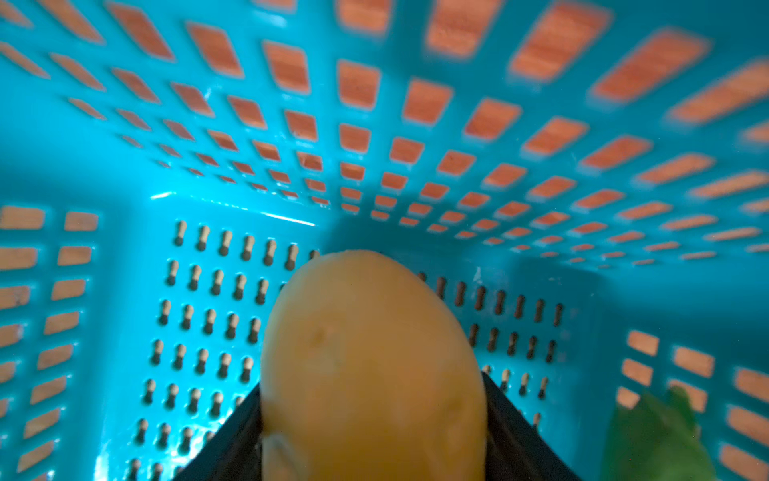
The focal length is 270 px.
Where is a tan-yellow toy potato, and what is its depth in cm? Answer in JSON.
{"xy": [372, 385], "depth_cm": 6.5}
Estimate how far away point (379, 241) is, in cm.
11.2
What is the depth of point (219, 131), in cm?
6.1
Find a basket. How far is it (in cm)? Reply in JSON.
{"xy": [532, 147], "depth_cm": 4.5}
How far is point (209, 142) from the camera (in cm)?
6.8
